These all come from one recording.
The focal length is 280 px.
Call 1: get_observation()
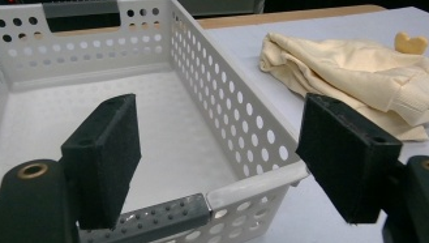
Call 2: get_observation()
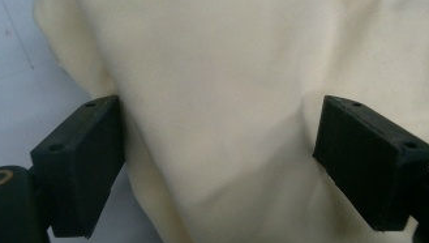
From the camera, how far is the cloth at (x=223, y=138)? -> 80 millimetres
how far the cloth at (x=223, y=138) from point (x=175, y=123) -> 15 millimetres
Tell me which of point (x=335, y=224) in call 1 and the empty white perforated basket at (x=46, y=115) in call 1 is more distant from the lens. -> The empty white perforated basket at (x=46, y=115) in call 1
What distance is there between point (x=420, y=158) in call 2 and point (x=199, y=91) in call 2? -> 56 millimetres
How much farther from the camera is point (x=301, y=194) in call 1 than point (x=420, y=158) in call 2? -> 163 millimetres
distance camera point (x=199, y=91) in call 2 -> 79 millimetres
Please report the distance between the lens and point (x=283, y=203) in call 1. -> 222 millimetres
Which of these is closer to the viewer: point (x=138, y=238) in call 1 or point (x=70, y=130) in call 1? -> Point (x=138, y=238) in call 1
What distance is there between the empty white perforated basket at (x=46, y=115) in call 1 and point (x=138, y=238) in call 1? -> 229 millimetres
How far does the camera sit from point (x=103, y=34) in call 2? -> 73 millimetres
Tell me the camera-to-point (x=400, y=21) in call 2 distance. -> 100 millimetres
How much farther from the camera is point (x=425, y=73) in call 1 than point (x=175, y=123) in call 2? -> 235 millimetres
